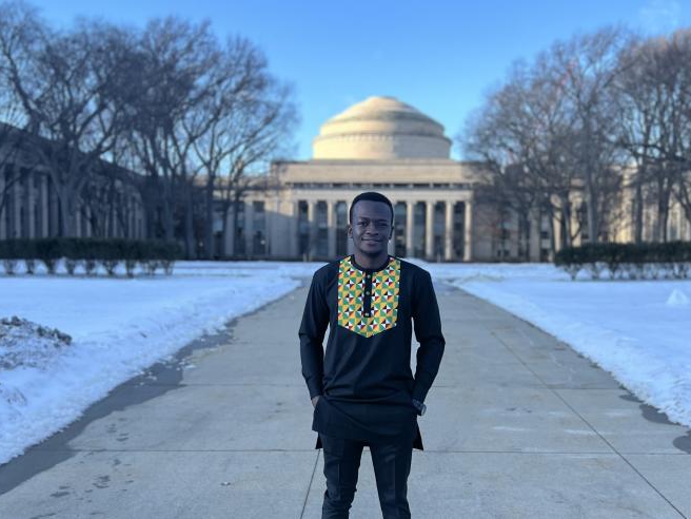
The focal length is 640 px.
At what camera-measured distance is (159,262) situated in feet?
84.9

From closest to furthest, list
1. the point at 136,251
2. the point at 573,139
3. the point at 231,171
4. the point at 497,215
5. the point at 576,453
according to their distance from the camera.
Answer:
the point at 576,453 → the point at 136,251 → the point at 573,139 → the point at 231,171 → the point at 497,215

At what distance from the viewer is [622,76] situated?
99.4 feet

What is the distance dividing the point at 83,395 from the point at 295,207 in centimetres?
6814

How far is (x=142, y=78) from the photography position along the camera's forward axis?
94.4 feet

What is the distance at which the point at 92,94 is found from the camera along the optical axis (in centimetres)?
2838

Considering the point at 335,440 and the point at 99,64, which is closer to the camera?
the point at 335,440

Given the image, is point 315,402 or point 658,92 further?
point 658,92

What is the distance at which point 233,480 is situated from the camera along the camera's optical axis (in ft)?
13.7

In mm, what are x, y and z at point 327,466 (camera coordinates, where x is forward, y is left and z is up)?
(2730, 78, -877)

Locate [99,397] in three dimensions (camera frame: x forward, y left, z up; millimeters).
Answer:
(6362, 2404, -1345)

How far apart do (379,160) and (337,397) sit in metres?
71.5

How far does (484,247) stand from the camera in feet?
248

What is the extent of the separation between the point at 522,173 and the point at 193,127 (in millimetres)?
20376

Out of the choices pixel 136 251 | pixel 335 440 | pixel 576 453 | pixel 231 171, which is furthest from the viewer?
pixel 231 171

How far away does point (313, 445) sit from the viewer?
4.97 meters

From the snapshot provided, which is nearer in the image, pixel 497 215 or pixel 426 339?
pixel 426 339

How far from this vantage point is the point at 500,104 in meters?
37.1

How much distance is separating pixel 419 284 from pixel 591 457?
2.69m

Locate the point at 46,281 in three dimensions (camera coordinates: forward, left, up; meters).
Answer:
(21.41, 9.80, -0.71)

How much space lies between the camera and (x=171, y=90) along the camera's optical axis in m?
32.8

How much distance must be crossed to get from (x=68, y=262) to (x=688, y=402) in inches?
920

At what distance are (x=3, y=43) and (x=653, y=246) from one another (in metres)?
27.8
